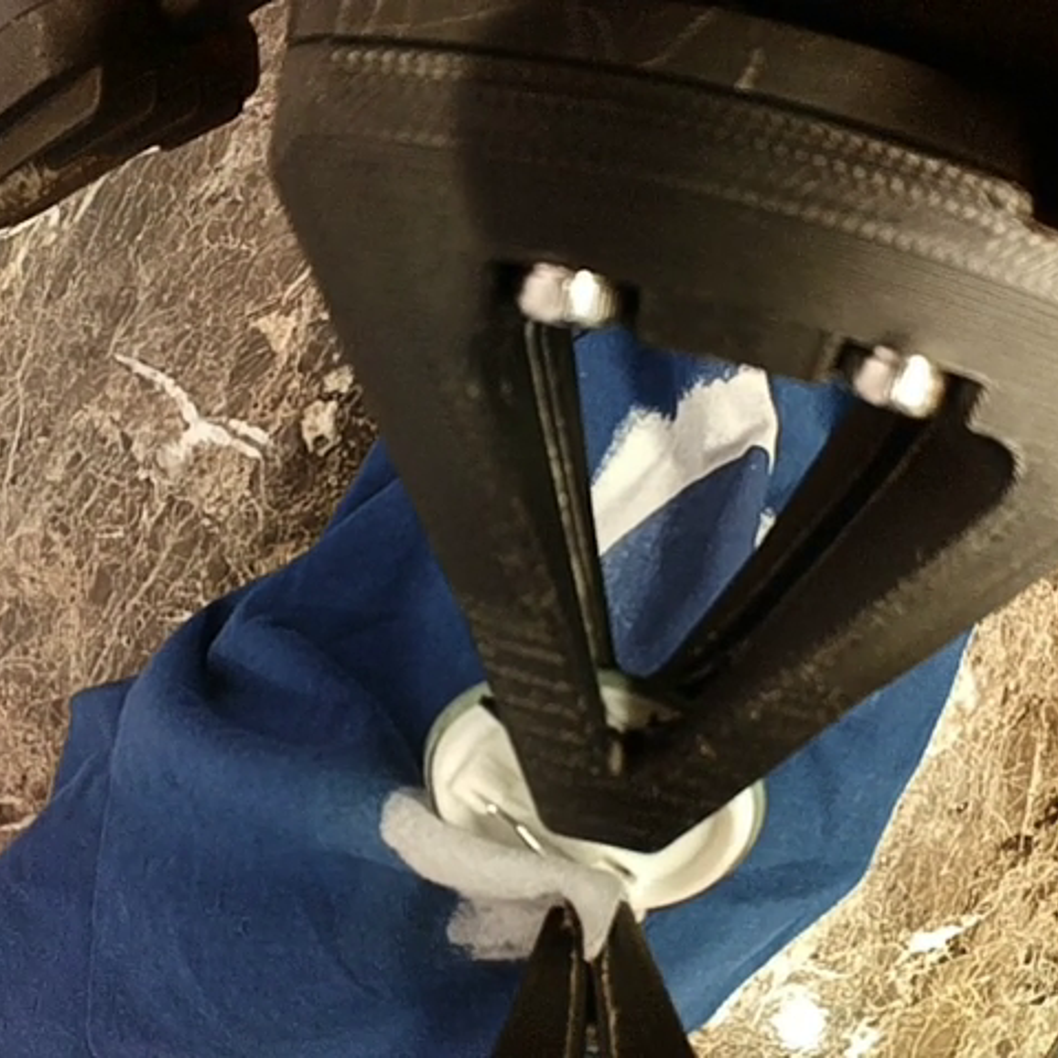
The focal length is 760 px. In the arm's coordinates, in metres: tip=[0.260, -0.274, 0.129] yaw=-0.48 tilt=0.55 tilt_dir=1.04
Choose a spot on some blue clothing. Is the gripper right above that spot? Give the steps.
Blue clothing: at (203, 898)
Going straight down, the gripper lands at: (576, 775)
Offset right in the picture ≈ -0.071 m
Offset up in the picture ≈ -0.010 m
Picture right, in the arm's axes = (cos(yaw), sin(yaw)) = (cos(-0.48), sin(-0.48)) = (0.887, -0.462)
Picture up, in the arm's axes = (-sin(yaw), cos(yaw)) = (0.462, 0.887)
Move = offset right × picture right + offset up × picture up = -0.071 × (0.887, -0.462) + (-0.010) × (0.462, 0.887) = (-0.068, 0.024) m
Target = tip + move = (0.260, -0.274) + (-0.068, 0.024) = (0.192, -0.250) m
Distance to move = √((-0.068)² + 0.024²) = 0.072 m
Lined up (within 0.02 m)? 0.072 ≥ 0.02, so no
